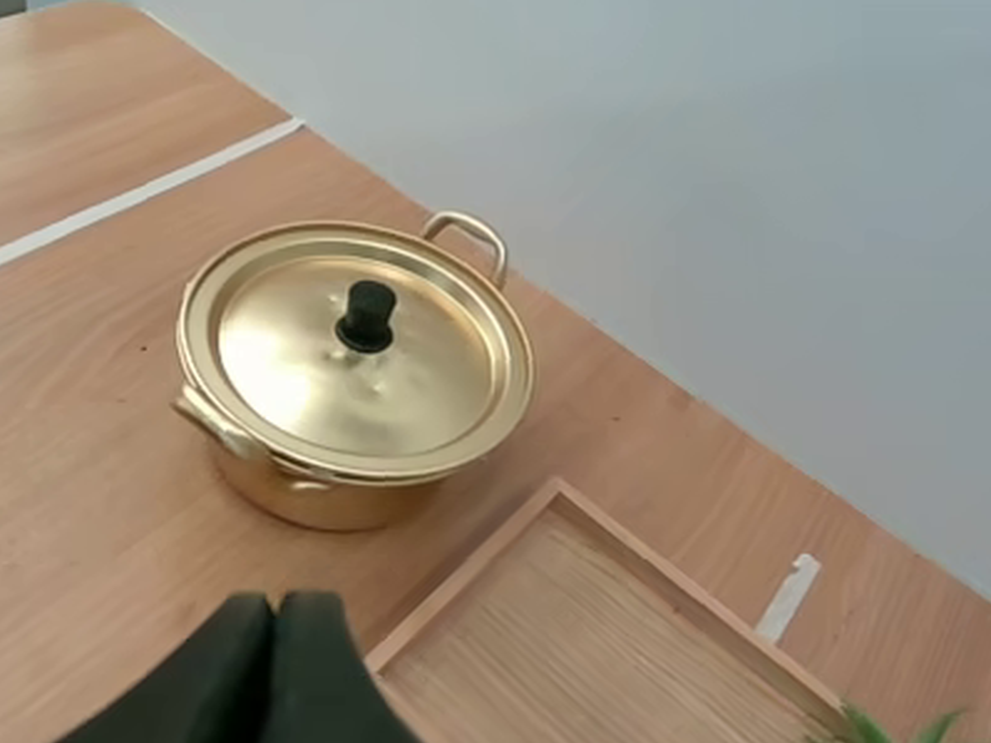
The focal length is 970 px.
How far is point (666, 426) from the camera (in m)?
0.576
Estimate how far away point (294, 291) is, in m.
0.478
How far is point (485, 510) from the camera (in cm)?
50.2
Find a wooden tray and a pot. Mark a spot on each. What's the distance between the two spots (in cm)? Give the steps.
Wooden tray: at (597, 697), depth ~ 43.2 cm
Pot: at (353, 361), depth ~ 44.9 cm
Difference in the image plane ~ 18.7 cm
Depth difference = 44.9 - 43.2 = 1.7 cm
Straight-line distance = sqrt(difference in the image plane**2 + depth difference**2) = sqrt(18.7**2 + 1.7**2) = 18.8 cm
